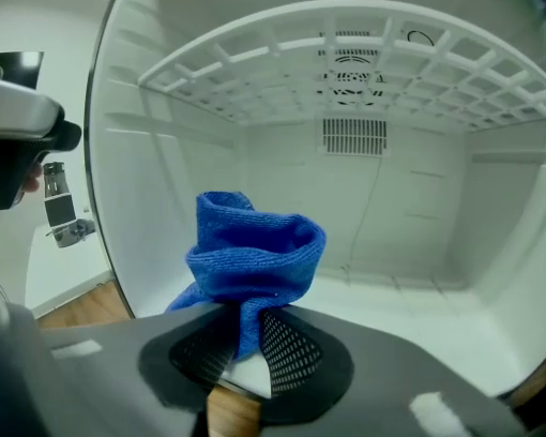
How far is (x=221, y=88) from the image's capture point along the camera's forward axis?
0.125 metres

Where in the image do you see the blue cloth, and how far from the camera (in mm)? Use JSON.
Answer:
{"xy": [255, 256], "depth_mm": 84}

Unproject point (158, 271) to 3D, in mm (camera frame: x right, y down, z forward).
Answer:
(-115, 55, 136)

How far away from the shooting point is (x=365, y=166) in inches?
8.44

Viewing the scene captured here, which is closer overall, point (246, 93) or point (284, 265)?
point (284, 265)

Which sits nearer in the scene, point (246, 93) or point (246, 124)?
point (246, 93)

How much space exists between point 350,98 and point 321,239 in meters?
0.162

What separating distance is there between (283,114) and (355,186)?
14.6 cm

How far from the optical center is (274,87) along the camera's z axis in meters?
0.132

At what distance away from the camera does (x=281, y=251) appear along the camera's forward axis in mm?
99

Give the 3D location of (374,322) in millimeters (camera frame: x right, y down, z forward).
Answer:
(98, 96, 126)

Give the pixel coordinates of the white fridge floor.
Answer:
(409, 303)

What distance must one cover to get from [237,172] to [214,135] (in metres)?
0.075

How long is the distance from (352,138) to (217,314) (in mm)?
257

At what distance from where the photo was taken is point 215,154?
20.0 cm

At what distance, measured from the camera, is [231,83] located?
118 millimetres

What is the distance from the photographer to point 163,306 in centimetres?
13.6

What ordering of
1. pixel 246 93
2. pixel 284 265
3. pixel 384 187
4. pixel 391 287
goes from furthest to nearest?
pixel 384 187 > pixel 391 287 > pixel 246 93 > pixel 284 265

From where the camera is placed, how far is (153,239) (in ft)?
0.420
